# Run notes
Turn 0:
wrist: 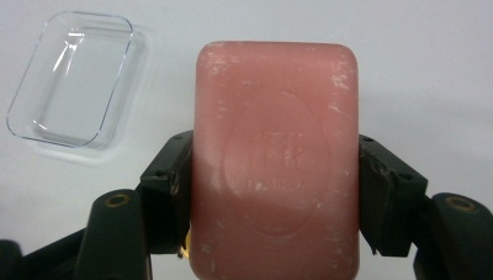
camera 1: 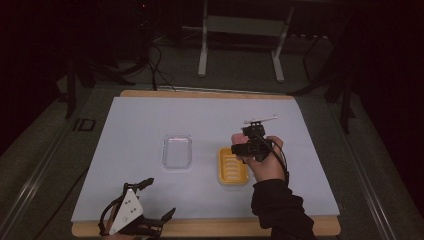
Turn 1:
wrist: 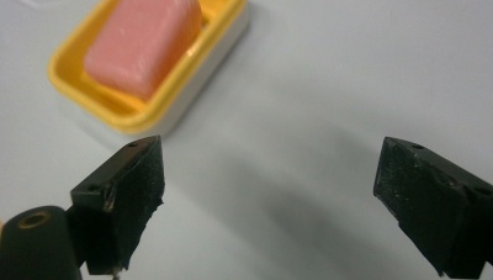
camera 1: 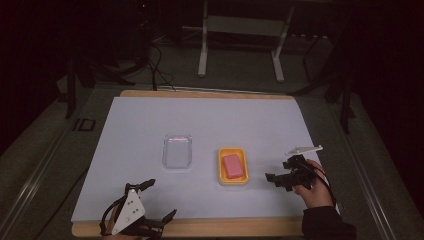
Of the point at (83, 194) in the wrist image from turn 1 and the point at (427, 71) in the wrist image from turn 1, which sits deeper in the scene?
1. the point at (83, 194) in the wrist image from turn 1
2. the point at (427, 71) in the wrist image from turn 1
2. the point at (427, 71) in the wrist image from turn 1
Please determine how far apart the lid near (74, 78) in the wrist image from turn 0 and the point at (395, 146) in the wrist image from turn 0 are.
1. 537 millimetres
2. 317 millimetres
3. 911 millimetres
2. 317 millimetres
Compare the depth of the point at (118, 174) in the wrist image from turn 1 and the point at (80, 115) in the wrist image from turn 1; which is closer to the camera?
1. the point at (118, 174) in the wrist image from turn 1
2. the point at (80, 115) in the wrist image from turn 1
1. the point at (118, 174) in the wrist image from turn 1
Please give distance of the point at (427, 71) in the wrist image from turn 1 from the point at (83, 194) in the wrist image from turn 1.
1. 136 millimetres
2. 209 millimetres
2. 209 millimetres
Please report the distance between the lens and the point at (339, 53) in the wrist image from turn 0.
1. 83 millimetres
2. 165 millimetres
1. 83 millimetres
